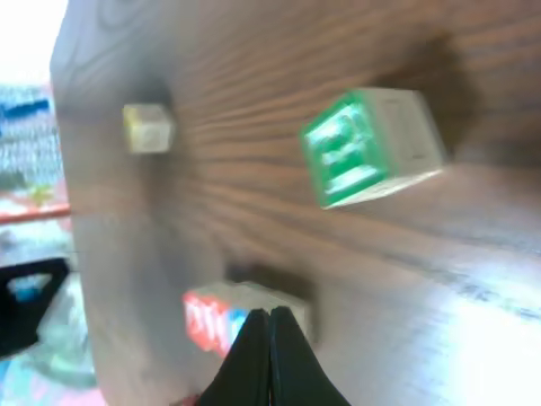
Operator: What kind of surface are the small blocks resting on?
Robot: They are on a brown tabletop with a dark wood-grain pattern.
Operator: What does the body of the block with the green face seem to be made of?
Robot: It seems to be made of pale, plain wood.
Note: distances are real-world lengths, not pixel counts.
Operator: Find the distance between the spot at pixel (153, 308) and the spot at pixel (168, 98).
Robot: 9.5 inches
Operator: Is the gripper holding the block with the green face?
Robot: No, it isn't.
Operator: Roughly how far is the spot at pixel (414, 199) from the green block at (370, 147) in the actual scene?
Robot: 1.4 inches
